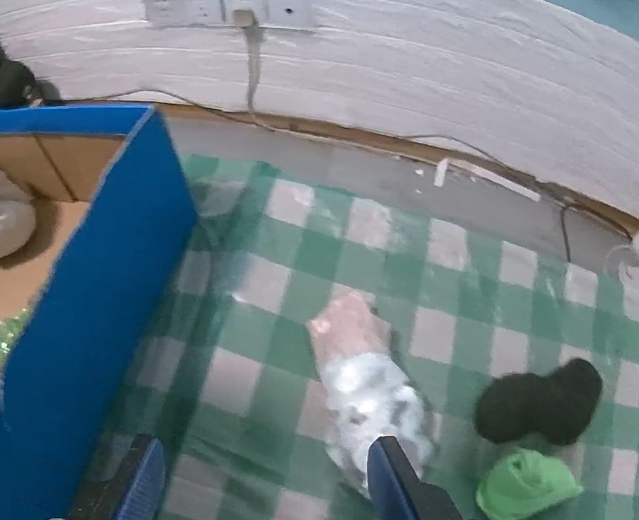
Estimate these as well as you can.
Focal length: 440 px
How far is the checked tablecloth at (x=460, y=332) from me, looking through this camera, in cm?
Close to 29.3 centimetres.
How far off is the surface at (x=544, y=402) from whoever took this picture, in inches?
9.4 inches, roughly.
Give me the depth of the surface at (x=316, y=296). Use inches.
I'd say 11.6 inches.
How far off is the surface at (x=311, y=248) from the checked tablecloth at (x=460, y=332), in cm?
The distance is about 12.0 centimetres.
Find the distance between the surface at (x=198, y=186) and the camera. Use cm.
It's about 34.6 centimetres away.
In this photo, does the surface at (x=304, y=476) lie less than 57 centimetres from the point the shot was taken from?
Yes
